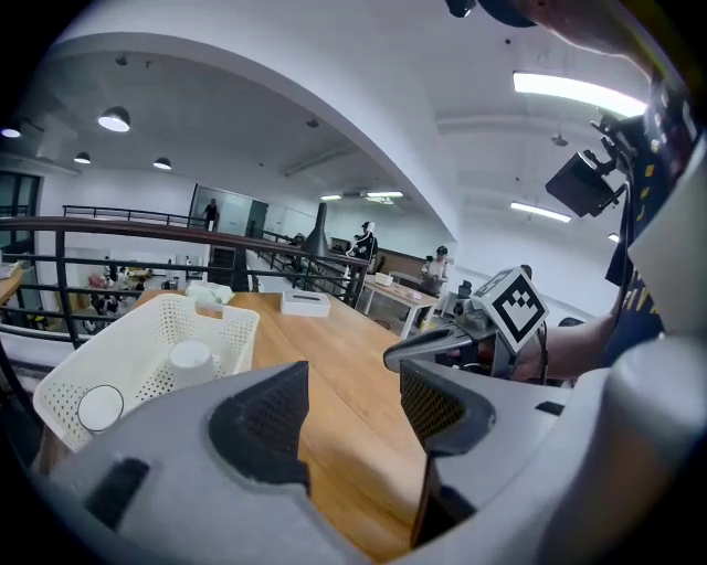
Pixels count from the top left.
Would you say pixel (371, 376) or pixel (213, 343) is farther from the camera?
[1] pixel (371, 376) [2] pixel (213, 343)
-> [1]
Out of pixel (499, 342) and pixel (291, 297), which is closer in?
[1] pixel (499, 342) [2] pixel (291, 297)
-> [1]
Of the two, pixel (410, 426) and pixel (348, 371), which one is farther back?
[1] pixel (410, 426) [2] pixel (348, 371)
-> [2]
